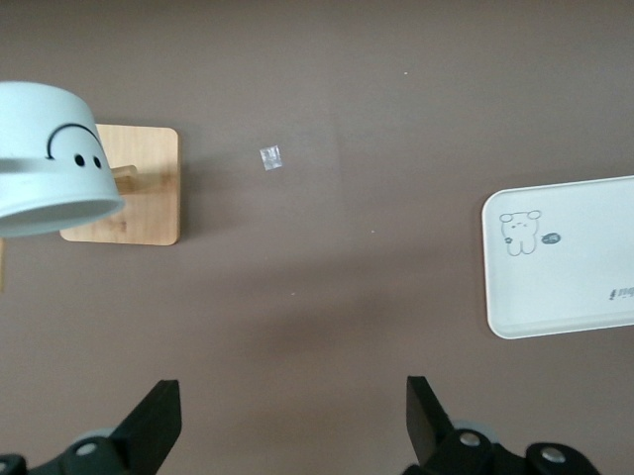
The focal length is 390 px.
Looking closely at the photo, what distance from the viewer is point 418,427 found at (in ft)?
0.43

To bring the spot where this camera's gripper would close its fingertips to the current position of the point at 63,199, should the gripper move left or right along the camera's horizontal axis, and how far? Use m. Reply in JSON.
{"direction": "left", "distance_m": 0.172}

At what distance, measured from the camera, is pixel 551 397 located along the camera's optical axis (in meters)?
0.58

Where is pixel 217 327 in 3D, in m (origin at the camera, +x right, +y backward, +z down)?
(-0.148, -0.552, 0.123)

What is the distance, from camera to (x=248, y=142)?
0.52 meters

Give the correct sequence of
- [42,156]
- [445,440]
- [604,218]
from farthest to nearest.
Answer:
1. [604,218]
2. [42,156]
3. [445,440]

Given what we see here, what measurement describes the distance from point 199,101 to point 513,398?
2.059 ft

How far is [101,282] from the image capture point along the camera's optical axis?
54.0cm

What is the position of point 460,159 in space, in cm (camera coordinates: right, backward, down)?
(19.5, -53.3, -11.4)

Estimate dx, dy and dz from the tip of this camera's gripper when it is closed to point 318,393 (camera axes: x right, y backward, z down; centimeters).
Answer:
(0.8, -40.4, 16.3)

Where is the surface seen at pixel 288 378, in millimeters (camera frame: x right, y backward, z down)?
(-46, -564, 201)

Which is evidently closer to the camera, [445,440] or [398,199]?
[445,440]

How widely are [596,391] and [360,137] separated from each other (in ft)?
1.72

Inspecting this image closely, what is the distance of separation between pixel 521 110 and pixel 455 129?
96 mm

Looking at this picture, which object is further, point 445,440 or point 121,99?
point 121,99

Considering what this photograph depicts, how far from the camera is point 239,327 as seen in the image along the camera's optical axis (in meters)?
0.55

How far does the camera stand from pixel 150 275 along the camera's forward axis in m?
0.54

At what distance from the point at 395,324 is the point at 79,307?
1.489 feet

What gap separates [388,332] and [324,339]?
0.09m

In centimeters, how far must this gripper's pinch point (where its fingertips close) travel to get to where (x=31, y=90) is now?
28.1

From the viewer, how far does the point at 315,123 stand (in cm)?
52.2

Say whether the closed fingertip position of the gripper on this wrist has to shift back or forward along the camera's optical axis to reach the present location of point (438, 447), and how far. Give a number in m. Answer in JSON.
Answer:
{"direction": "back", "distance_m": 0.058}

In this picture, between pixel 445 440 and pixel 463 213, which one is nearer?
pixel 445 440

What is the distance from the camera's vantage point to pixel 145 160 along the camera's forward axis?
0.51 m

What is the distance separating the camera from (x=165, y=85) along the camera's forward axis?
51.0cm

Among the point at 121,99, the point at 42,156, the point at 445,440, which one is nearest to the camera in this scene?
the point at 445,440

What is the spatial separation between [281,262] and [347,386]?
0.21 meters
